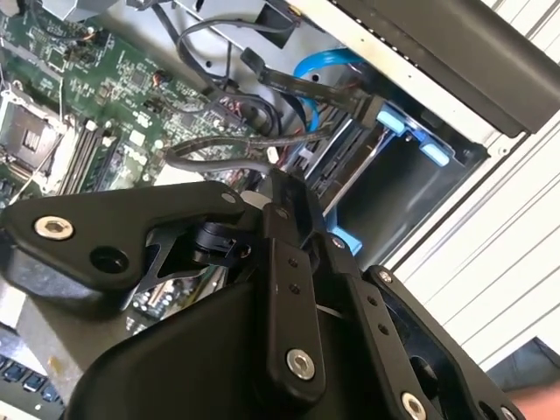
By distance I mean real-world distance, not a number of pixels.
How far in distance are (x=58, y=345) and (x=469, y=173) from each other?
0.192 metres

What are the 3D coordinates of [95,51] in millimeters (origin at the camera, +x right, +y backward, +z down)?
(-173, -324, -149)

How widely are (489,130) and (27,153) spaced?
0.426m

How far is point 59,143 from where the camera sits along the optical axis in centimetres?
36.1

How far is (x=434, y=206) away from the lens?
0.199 m

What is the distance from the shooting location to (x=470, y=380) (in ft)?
0.279

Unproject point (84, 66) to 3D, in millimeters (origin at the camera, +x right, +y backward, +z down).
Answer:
(-187, -331, -137)

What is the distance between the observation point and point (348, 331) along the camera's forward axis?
0.284 ft

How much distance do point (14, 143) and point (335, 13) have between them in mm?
375

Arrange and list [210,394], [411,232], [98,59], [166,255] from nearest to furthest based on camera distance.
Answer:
[210,394] < [166,255] < [411,232] < [98,59]

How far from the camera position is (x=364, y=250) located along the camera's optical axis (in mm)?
246

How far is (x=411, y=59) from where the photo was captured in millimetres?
161

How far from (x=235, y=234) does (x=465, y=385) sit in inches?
2.87

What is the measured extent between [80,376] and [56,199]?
0.039m

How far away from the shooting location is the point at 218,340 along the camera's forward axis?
71 millimetres

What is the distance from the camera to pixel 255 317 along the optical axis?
80mm

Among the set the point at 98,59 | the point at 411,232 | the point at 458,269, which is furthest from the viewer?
the point at 458,269

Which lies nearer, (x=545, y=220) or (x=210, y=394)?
(x=210, y=394)

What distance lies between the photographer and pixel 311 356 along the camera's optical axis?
6.9 centimetres

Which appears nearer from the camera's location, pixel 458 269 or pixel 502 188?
pixel 502 188

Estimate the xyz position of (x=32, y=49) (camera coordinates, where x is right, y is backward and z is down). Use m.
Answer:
(-0.236, -0.329, -0.153)

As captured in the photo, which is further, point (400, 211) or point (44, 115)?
point (44, 115)

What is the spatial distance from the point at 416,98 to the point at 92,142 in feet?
0.999
